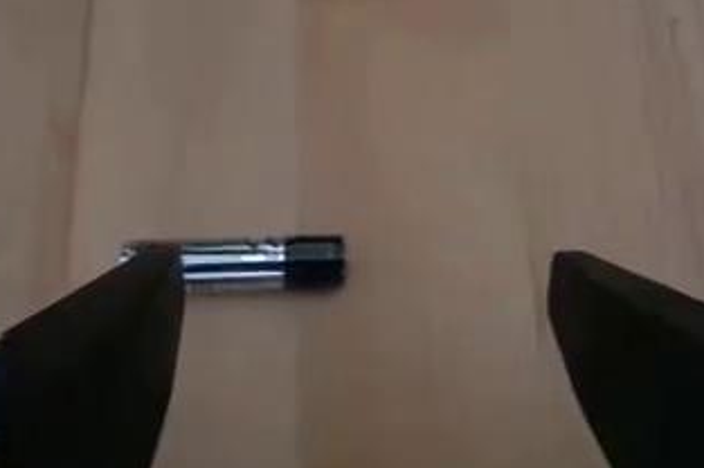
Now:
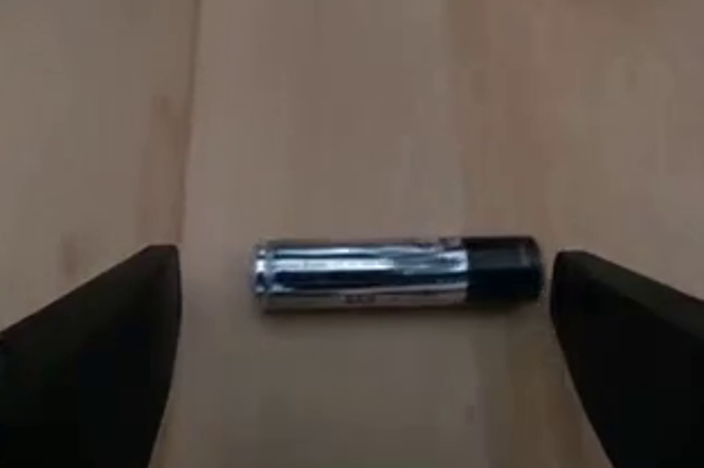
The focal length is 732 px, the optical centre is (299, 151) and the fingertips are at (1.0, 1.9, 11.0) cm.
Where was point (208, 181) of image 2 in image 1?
[91, 188]
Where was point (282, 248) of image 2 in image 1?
[142, 247]
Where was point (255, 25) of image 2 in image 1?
[136, 50]
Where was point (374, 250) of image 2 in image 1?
[214, 248]
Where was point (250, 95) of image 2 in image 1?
[130, 113]
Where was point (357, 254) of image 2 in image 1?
[200, 251]
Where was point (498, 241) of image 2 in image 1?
[313, 239]
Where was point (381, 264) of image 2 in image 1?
[218, 259]
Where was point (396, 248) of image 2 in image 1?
[231, 246]
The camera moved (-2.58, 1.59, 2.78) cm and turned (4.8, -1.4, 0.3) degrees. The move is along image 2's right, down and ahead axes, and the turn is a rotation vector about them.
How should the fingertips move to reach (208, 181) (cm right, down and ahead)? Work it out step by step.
In image 1: (91, 188)
Lens distortion: small
With the camera's turn undone = (91, 188) rotated by (-4.8, 1.4, -0.3) degrees = (109, 250)
Disparity in x = 109 - 208 = -99 px
Pixels from centre = 109 - 299 = -190 px
Depth = (focal length × move right - pixels from centre × move ahead) / disparity = (732 × (-2.58) - (-190) × 2.78) / (-99) = (-1888.56 - (-528.2)) / (-99) = -1360.36 / (-99) = 13.7 cm
Right of the camera = (x - centre x) × depth / focal length = (208 - 299) × 13.7 / 732 = -1.7 cm
Down from the camera = (y - centre y) × depth / focal length = (181 - 151) × 13.7 / 732 = 0.6 cm
From the fingertips = (right, down, depth) - fingertips = (-1.7, 0.6, 13.7) - (1.0, 1.9, 11.0) = (-2.7, -1.3, 2.7) cm
Is that point where the fingertips would close? no
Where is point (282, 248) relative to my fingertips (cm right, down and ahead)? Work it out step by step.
In image 1: (142, 247)
Lens distortion: small
With the camera's turn undone = (142, 247) rotated by (-4.8, 1.4, -0.3) degrees = (159, 310)
Disparity in x = 159 - 282 = -123 px
Pixels from centre = 159 - 299 = -140 px
Depth = (focal length × move right - pixels from centre × move ahead) / disparity = (732 × (-2.58) - (-140) × 2.78) / (-123) = (-1888.56 - (-389.2)) / (-123) = -1499.36 / (-123) = 12.2 cm
Right of the camera = (x - centre x) × depth / focal length = (282 - 299) × 12.2 / 732 = -0.3 cm
Down from the camera = (y - centre y) × depth / focal length = (248 - 151) × 12.2 / 732 = 1.6 cm
From the fingertips = (right, down, depth) - fingertips = (-0.3, 1.6, 12.2) - (1.0, 1.9, 11.0) = (-1.3, -0.3, 1.2) cm
Is that point where the fingertips would close? maybe
